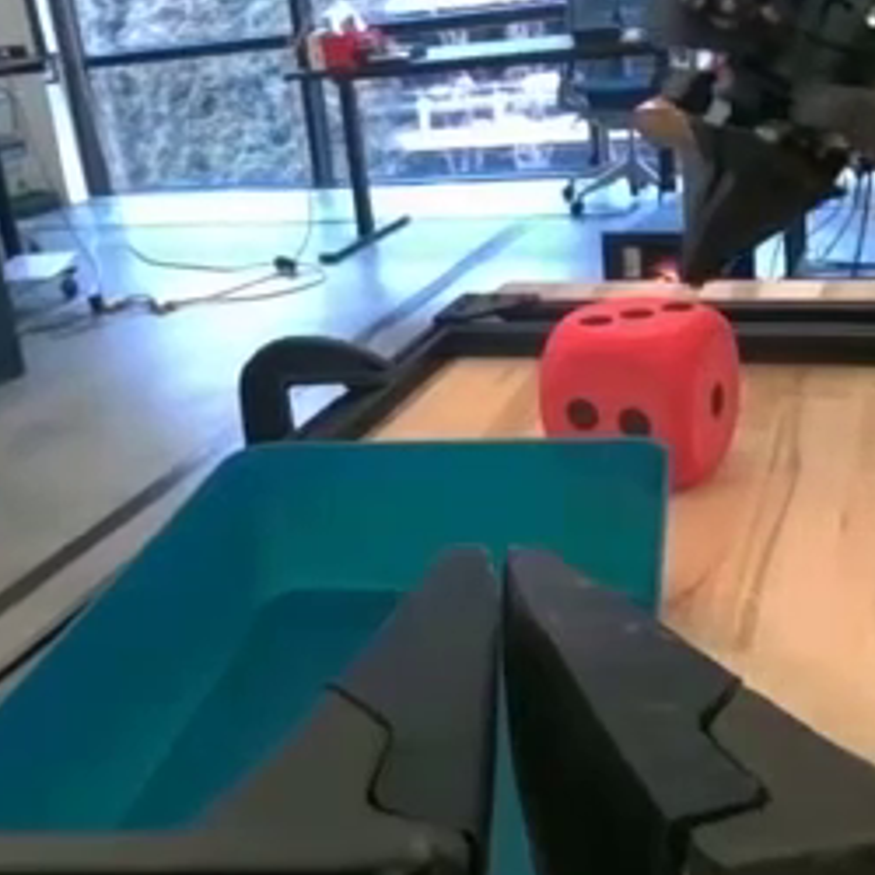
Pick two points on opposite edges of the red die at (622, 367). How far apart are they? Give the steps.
Physical size ≈ 10.7 cm
Edge pixels: (551, 337), (738, 417)
Size in pixels = √((738 - 551)² + (417 - 337)²) = 203 px
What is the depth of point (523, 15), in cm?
451.5
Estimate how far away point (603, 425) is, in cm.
55.7
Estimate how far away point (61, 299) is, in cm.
457.1
